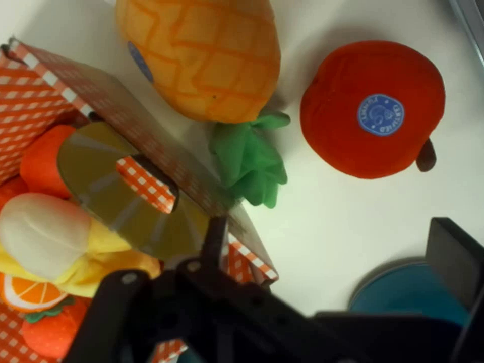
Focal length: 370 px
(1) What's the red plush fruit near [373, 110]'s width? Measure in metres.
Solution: 0.070 m
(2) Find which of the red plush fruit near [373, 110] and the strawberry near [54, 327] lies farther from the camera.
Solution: the strawberry
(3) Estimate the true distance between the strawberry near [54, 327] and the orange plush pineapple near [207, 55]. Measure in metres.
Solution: 0.263 m
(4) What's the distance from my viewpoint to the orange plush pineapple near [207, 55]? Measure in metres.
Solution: 0.181 m
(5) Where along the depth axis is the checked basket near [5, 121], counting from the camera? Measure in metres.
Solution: 0.210 m
